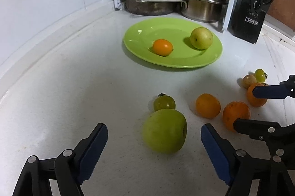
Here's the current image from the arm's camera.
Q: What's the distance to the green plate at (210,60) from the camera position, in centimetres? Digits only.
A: 24.2
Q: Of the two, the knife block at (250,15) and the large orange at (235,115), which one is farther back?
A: knife block
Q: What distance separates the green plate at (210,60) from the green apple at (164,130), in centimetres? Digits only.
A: 17.5
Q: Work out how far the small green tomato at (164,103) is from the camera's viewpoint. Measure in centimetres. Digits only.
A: 17.4
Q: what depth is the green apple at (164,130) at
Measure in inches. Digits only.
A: 5.0
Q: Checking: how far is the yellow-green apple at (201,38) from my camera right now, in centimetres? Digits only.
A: 25.8
